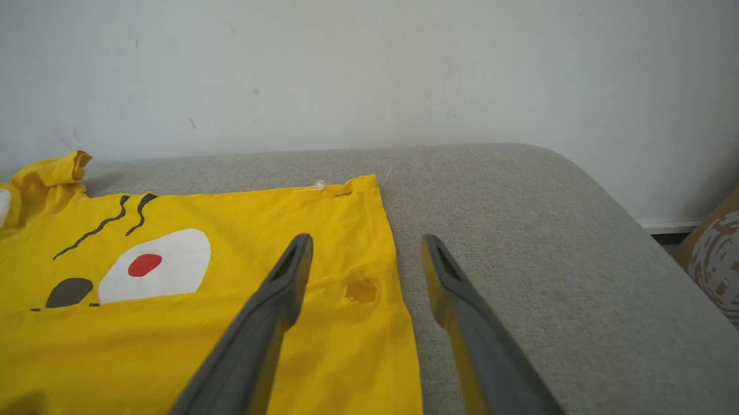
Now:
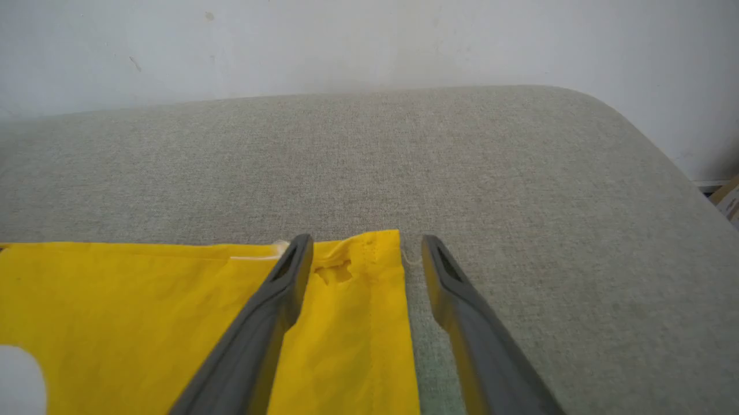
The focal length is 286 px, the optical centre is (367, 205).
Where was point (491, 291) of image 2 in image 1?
hidden
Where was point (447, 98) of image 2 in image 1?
[435, 153]
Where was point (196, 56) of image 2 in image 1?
[241, 119]
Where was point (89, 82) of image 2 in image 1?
[153, 136]
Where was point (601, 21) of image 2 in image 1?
[560, 93]
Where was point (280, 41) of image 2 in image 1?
[308, 109]
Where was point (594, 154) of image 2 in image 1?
[543, 193]
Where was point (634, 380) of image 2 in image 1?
[551, 338]
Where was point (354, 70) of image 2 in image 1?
[364, 130]
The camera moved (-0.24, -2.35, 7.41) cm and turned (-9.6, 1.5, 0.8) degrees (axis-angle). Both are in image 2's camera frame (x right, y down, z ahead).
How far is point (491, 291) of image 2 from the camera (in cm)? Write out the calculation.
Match in image 1: hidden, so can't triangulate
Depth ≈ 13.8 cm
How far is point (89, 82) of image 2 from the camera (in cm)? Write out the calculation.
Match in image 1: (153, 136)
Lens distortion: too large to triangulate
Depth ≈ 37.7 cm
